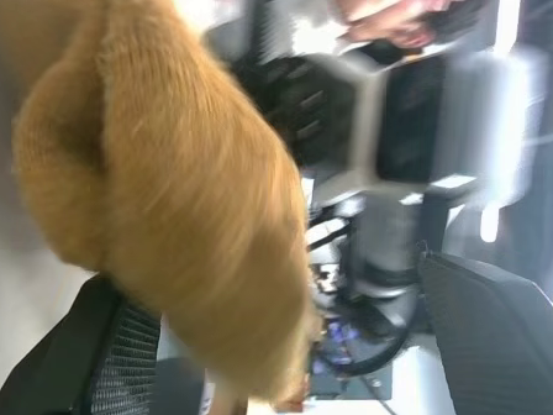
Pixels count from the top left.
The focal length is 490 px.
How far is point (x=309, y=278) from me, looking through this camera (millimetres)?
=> 98 millimetres
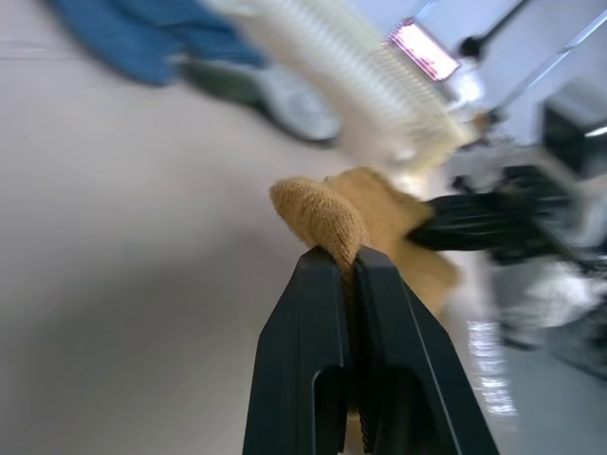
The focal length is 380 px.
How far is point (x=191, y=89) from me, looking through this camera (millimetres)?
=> 306 millimetres
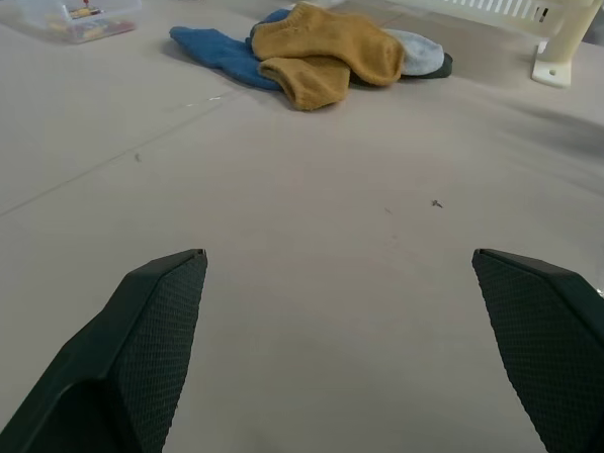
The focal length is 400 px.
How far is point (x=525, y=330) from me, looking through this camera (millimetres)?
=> 79 millimetres
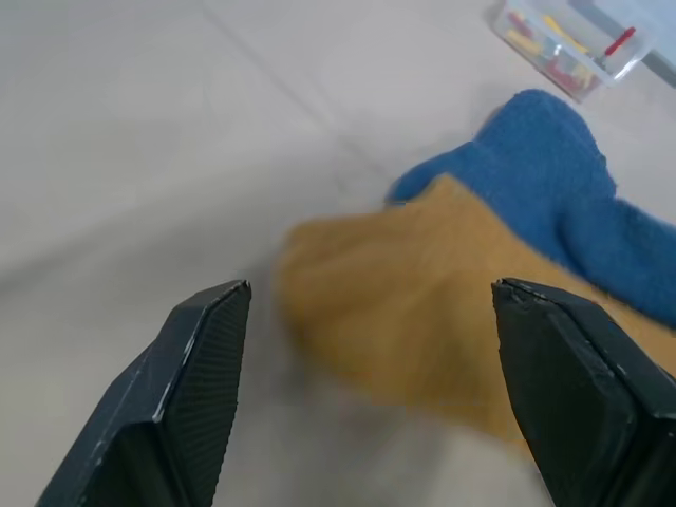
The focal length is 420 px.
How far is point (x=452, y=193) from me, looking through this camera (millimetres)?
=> 156 millimetres
